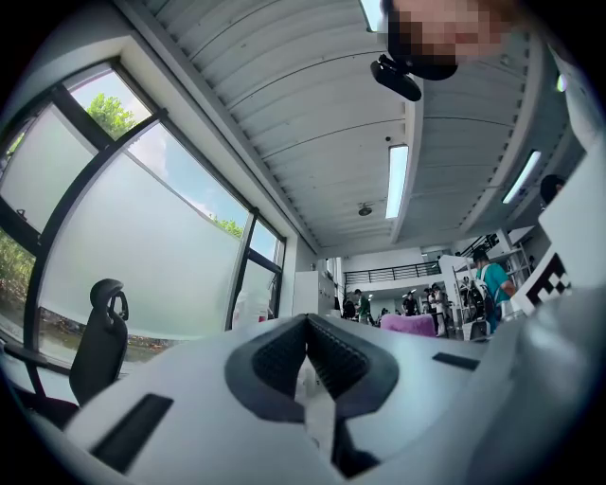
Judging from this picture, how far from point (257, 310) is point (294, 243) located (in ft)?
5.800

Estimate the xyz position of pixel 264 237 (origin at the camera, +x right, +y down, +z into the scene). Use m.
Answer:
(-0.620, -0.092, 2.343)

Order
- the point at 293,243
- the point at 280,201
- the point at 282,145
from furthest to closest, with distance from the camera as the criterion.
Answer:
the point at 293,243
the point at 280,201
the point at 282,145

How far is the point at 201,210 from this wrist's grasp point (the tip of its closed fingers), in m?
1.643

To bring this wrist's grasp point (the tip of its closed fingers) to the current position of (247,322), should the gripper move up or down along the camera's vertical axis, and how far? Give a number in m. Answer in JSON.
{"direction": "down", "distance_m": 0.515}

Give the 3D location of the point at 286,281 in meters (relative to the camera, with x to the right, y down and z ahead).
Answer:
(-0.257, 0.659, 2.345)

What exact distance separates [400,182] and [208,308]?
2.503 meters

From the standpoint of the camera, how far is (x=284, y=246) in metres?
2.713

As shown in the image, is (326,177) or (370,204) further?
(370,204)

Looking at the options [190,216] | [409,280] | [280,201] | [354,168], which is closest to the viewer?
[190,216]

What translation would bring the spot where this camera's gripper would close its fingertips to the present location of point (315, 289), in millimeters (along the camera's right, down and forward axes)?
(205, 652, 1979)

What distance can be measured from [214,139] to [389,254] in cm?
555.0

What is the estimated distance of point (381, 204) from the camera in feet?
7.265

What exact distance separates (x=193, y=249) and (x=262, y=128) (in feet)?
4.863

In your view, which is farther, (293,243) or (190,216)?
(293,243)

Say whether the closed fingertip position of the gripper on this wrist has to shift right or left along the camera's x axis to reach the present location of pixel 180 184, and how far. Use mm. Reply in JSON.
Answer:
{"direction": "left", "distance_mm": 1194}

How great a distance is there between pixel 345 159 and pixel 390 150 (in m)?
0.607

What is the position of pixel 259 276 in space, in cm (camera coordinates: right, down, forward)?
(-61.3, 49.2, 202.3)

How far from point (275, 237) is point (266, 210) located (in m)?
0.643

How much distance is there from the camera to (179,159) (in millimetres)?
1069

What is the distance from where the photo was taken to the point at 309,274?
7.391 ft

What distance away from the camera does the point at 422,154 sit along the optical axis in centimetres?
133.5

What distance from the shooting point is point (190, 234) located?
1.172 m

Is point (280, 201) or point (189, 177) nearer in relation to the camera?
point (189, 177)

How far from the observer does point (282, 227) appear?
253.1cm

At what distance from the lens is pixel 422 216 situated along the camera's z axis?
2356 mm

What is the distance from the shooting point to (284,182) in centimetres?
200.6
